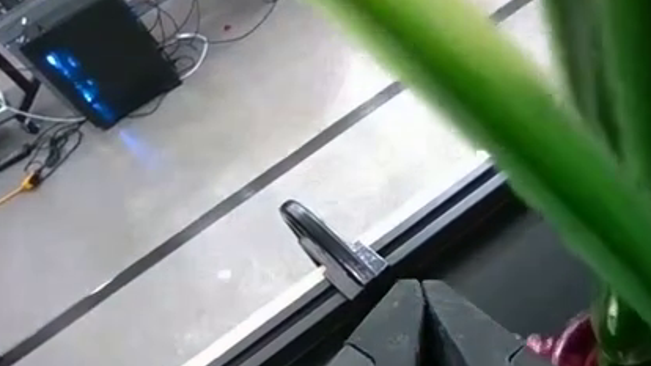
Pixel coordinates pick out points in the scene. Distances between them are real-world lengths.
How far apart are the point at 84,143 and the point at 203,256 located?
4.282 feet

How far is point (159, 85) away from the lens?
8.703 ft

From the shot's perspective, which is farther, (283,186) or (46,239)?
(46,239)

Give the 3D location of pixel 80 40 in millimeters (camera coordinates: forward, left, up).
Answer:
(2430, 1079, 632)

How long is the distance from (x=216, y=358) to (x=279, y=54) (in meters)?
2.31

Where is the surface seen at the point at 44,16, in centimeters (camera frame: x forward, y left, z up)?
(241.0, 121.9, 72.4)

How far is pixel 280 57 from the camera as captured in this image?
2.43 m

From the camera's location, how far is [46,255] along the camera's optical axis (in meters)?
2.13

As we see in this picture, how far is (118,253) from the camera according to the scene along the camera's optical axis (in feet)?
6.34

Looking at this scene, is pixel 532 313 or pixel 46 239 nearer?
pixel 532 313

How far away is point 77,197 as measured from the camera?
2336mm

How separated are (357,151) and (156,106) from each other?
51.32 inches

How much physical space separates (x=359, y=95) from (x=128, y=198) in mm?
1027

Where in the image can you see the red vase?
(566, 352)

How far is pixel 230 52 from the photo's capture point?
2.67 meters

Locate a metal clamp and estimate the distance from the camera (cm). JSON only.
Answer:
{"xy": [331, 252], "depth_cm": 25.0}

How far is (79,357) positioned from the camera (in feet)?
5.37

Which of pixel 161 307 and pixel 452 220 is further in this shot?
pixel 161 307

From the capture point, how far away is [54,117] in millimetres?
2896
